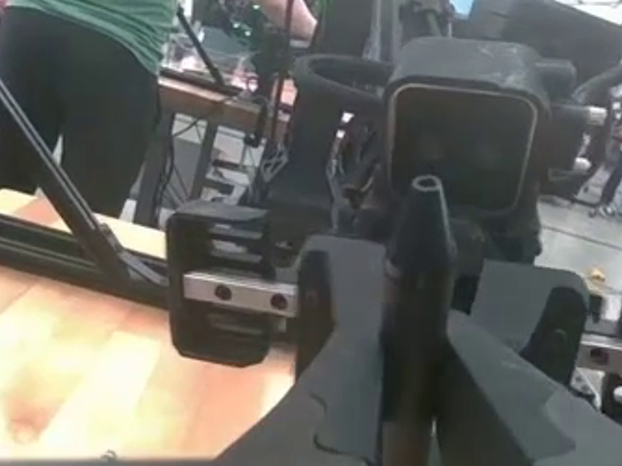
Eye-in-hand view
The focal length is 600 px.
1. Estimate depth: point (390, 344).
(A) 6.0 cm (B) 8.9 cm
B
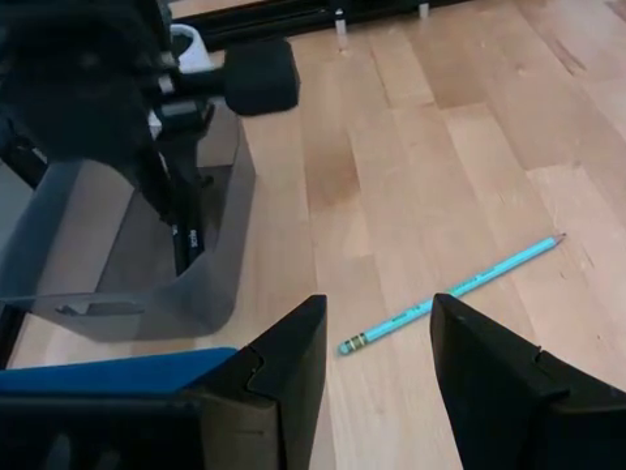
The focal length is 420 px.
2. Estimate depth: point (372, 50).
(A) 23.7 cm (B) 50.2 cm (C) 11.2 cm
B
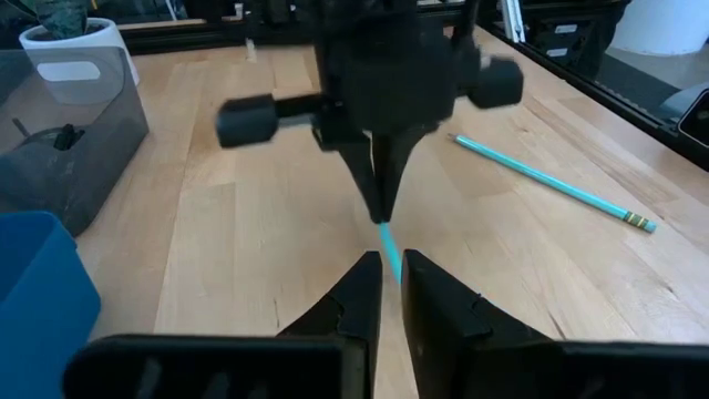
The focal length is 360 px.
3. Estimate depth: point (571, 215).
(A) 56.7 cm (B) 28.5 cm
B
